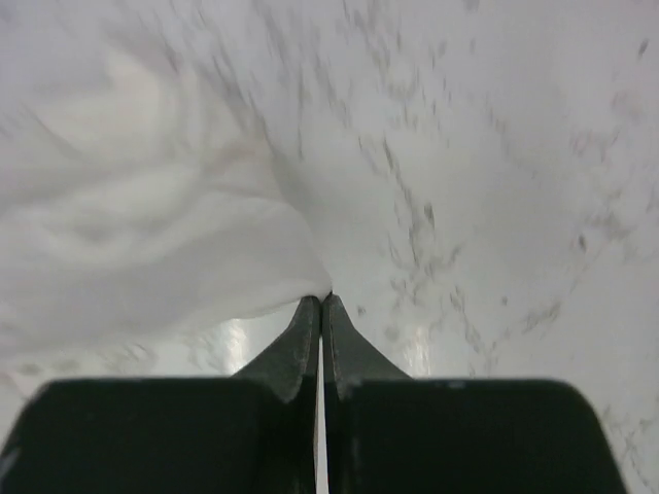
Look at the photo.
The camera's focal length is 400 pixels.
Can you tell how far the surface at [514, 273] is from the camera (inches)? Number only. 12.6
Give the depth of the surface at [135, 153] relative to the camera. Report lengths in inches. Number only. 10.5
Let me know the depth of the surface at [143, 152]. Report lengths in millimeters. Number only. 266
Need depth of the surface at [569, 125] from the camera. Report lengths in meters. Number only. 0.323
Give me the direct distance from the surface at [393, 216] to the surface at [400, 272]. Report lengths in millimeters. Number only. 45
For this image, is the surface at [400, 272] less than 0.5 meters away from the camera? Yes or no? Yes.
